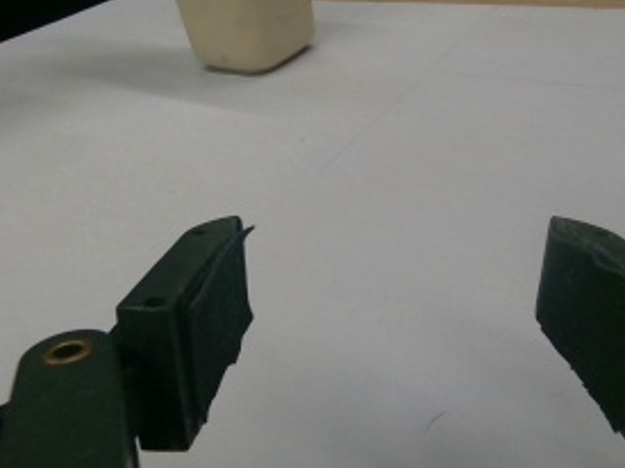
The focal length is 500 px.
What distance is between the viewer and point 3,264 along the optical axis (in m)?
0.241

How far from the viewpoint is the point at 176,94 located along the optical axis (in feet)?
1.222

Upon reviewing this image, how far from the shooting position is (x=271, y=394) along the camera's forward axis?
6.26 inches

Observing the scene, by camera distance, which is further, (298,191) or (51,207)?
(51,207)

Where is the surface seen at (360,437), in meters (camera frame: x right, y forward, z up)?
(0.014, 0.142, -0.059)

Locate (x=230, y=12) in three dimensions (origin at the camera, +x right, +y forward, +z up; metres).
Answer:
(-0.055, 0.345, 0.152)

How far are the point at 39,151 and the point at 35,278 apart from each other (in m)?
0.138

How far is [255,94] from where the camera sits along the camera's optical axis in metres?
0.349

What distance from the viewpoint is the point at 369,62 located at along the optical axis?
0.360 m

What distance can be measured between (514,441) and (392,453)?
0.113 ft

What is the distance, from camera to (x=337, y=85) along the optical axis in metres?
0.338

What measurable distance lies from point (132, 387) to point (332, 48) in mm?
367

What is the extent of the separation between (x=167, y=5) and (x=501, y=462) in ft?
1.994

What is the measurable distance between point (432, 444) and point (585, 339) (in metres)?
0.069

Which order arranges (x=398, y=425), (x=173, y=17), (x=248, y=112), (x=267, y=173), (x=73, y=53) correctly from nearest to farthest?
(x=398, y=425), (x=267, y=173), (x=248, y=112), (x=73, y=53), (x=173, y=17)

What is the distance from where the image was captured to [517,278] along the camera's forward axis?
0.581ft

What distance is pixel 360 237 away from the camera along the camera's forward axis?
0.211 meters

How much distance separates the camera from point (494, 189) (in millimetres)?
220

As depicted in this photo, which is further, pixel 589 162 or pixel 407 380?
pixel 589 162

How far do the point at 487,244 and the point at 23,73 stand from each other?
0.454m

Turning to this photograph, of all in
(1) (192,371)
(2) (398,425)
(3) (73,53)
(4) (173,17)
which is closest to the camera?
(1) (192,371)

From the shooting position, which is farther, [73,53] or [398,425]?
[73,53]

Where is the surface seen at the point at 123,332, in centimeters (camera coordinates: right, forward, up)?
(-2.6, 7.1, -1.4)
